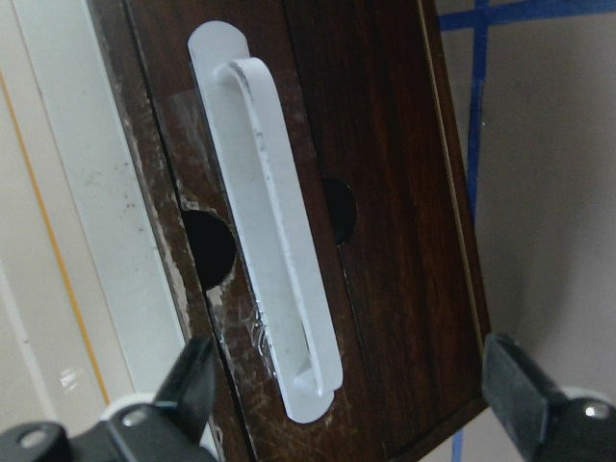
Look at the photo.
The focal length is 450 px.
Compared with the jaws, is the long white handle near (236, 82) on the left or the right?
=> Left.
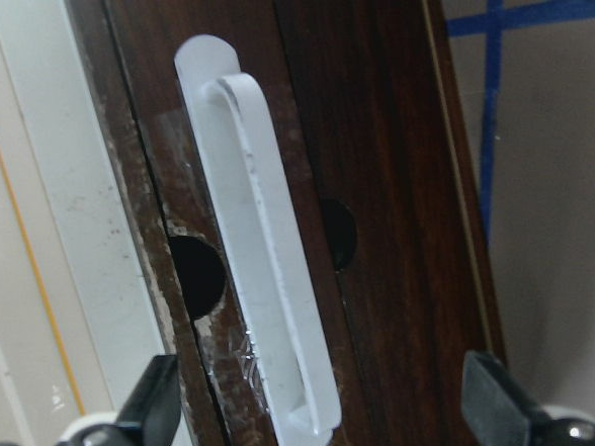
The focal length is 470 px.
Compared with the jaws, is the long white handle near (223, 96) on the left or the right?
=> Left.
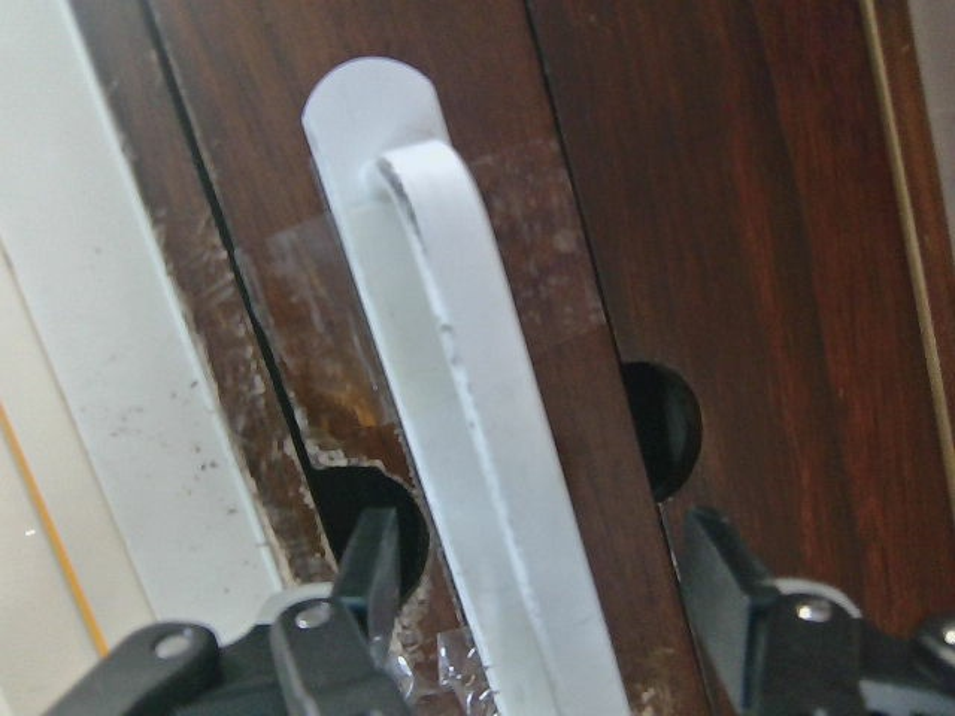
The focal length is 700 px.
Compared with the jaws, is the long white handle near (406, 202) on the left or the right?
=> Left.
